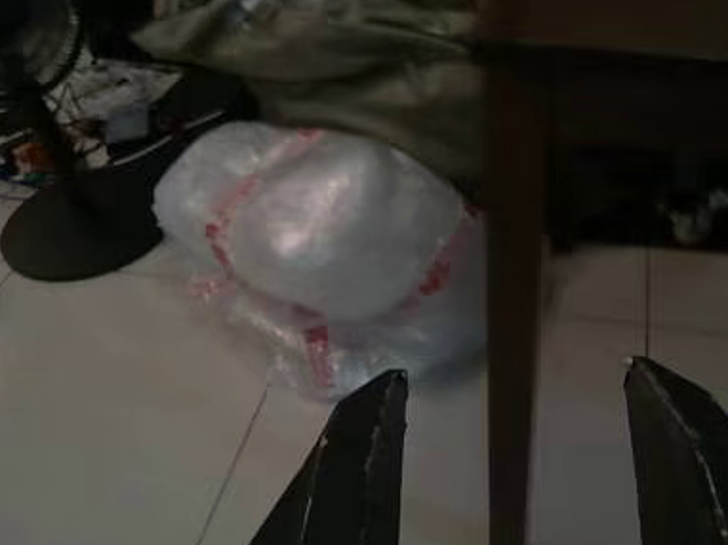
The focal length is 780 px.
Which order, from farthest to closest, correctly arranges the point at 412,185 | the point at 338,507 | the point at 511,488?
the point at 412,185 > the point at 511,488 > the point at 338,507

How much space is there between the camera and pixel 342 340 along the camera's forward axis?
109.9cm

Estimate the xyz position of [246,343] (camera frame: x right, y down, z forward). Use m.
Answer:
(-0.183, 0.115, 1.273)

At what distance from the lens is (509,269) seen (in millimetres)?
585

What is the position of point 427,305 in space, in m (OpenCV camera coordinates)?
(0.085, 0.045, 1.027)

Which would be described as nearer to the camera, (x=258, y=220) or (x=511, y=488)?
(x=511, y=488)

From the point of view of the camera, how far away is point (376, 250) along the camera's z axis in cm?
98.1

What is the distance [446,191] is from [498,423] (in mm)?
398

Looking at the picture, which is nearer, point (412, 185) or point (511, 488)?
point (511, 488)

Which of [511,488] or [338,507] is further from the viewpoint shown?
[511,488]

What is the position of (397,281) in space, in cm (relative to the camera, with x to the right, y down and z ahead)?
(4.4, 1.2, 99.9)

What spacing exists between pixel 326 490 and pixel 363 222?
893mm

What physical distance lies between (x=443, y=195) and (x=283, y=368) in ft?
1.270

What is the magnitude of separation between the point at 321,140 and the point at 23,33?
0.558 m

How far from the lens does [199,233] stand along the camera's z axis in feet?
3.753

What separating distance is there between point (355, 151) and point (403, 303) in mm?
205

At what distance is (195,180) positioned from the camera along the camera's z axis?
1.168 meters

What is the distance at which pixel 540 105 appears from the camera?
48.2 centimetres

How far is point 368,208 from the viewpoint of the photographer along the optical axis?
0.973m

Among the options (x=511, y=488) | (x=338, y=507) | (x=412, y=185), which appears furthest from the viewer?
(x=412, y=185)

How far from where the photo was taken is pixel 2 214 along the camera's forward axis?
1.635m

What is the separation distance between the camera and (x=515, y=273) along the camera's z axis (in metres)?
0.586

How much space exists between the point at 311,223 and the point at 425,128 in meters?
0.185
